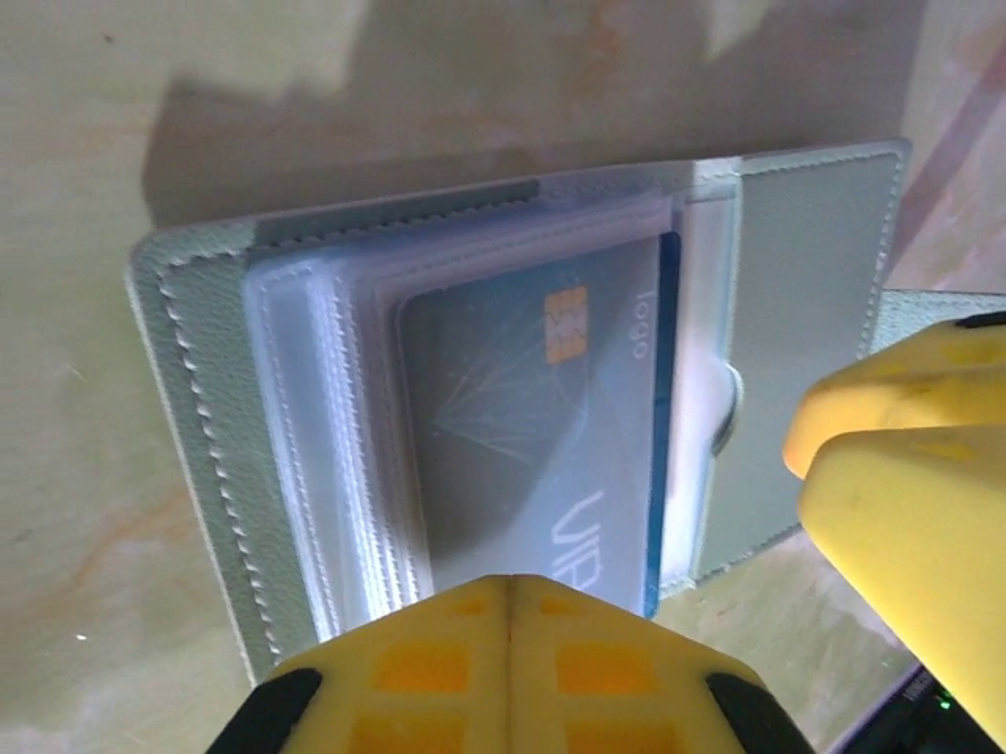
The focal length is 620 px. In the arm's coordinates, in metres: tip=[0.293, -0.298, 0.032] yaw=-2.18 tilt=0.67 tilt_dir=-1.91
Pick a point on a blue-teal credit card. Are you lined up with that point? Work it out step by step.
Blue-teal credit card: at (536, 409)
Going straight down, the gripper lands at: (492, 554)
Gap right in the image ~ 0.010 m
Gap up in the image ~ 0.023 m
Image right, in the arm's axes = (cos(yaw), sin(yaw)) = (cos(-2.18), sin(-2.18)) = (-0.572, -0.820)
Image up, in the arm's axes = (-sin(yaw), cos(yaw)) = (0.820, -0.572)
Move = gap right * image right + gap up * image up = 0.010 * (-0.572, -0.820) + 0.023 * (0.820, -0.572) = (0.013, -0.021) m
Goal = tip + move = (0.293, -0.298) + (0.013, -0.021) = (0.306, -0.319) m
Distance to move = sqrt(0.013**2 + (-0.021)**2) = 0.025 m
Lined up (within 0.02 m)? 0.025 >= 0.02, so no
